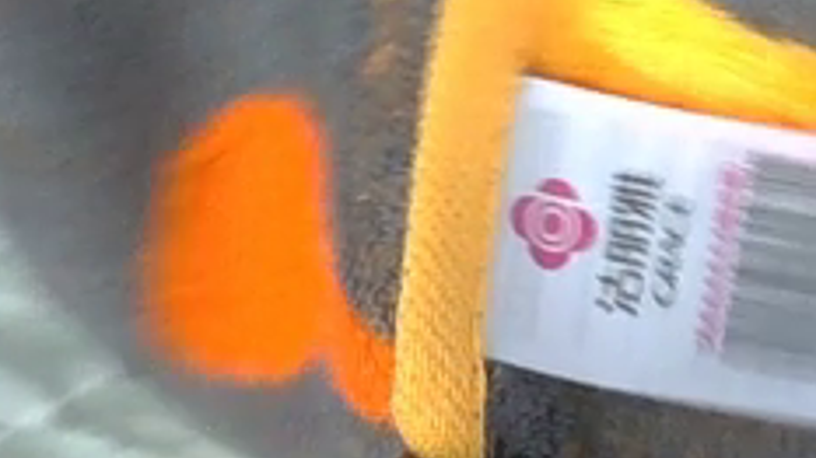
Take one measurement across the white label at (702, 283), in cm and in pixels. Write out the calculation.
True size ≈ 3.9 cm
Edge pixels: (680, 400), (732, 125)
Apparent size = √((732 - 680)² + (400 - 125)²) = 280 px
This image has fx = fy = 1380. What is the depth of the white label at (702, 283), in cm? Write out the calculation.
Distance = focal length × true size / apparent size = 1380 × 3.9 / 280 = 19.2 cm
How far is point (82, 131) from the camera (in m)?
0.197
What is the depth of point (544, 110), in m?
0.172
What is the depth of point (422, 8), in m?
0.176
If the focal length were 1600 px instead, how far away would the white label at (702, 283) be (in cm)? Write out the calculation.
Distance = focal length × true size / apparent size = 1600 × 3.9 / 280 = 22.3 cm
